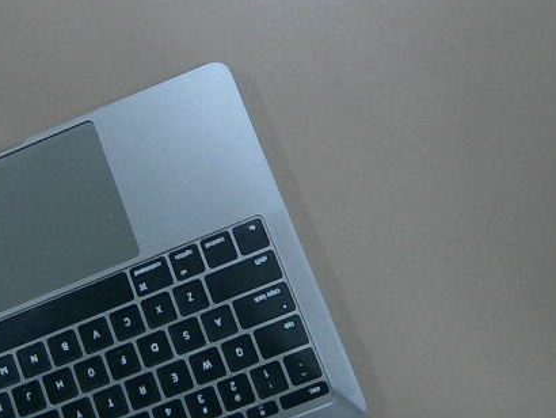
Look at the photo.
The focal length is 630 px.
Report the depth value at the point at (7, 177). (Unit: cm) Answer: 35.4cm
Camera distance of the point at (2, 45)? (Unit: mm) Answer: 373mm
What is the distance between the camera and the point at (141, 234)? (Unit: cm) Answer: 34.7cm
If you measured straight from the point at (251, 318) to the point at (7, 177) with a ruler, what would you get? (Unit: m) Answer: 0.164m
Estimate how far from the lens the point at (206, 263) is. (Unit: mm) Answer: 344mm
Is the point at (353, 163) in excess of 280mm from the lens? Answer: Yes
